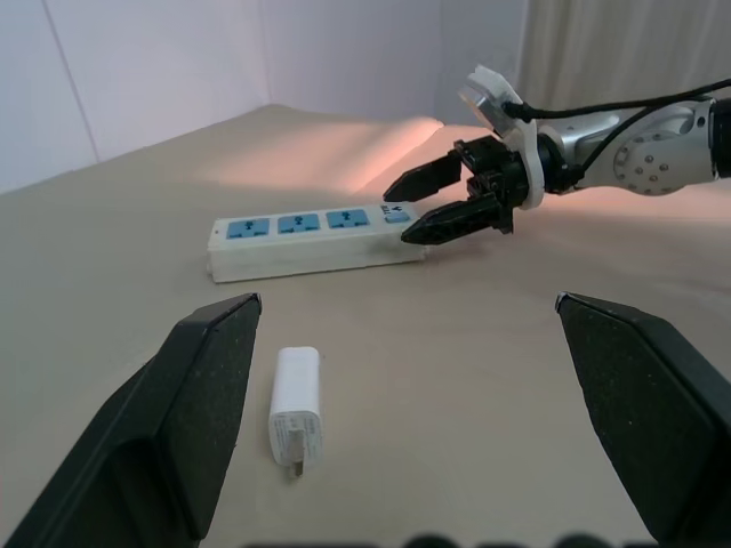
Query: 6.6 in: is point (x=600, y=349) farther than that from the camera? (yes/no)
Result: No
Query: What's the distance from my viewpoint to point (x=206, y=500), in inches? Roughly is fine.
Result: 3 in
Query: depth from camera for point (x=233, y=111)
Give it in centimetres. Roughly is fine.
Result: 90 cm
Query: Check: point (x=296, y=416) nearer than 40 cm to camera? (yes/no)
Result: Yes
